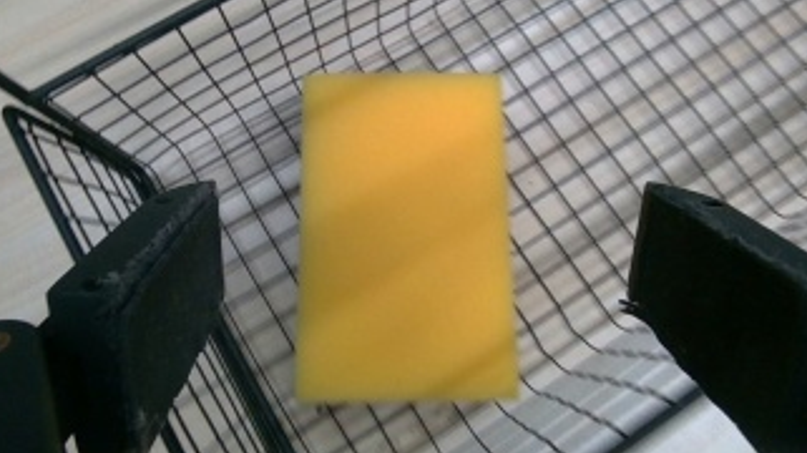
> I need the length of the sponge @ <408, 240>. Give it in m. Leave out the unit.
0.104
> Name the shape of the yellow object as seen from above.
Rectangular
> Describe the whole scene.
A yellow block that looks like a sponge is in a black wire basket, seen from above. Dark gripper fingers show at the left and right edges of the photo. The basket rests on a pale surface, with shadows falling across it.
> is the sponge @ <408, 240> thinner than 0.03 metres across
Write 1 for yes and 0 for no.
0
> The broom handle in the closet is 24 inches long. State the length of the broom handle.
24 inches
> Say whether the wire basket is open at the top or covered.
Open at the top
